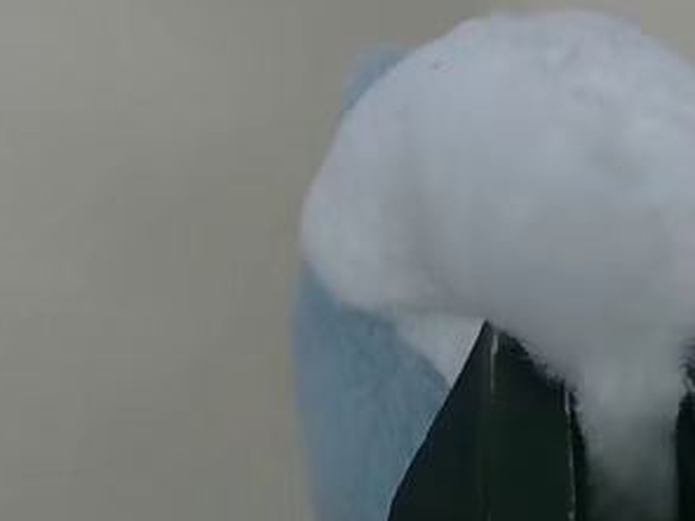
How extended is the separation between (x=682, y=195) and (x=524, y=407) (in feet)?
0.069

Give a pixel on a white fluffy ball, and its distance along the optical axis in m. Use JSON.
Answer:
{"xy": [548, 177], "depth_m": 0.073}

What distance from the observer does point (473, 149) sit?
0.079 metres

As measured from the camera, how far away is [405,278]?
88 millimetres

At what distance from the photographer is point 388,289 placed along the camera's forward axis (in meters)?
0.090

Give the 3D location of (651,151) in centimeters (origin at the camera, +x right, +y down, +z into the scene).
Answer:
(2.4, -0.9, 7.1)

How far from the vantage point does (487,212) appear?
0.076 metres

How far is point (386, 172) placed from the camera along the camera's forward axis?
3.51 inches

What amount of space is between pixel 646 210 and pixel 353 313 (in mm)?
36

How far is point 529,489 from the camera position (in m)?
0.063

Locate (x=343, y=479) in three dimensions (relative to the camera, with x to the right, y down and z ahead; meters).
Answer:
(0.000, 0.023, 0.101)

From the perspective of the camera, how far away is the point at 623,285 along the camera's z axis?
0.070 meters

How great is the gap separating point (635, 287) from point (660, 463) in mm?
13

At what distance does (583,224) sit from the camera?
0.233 ft
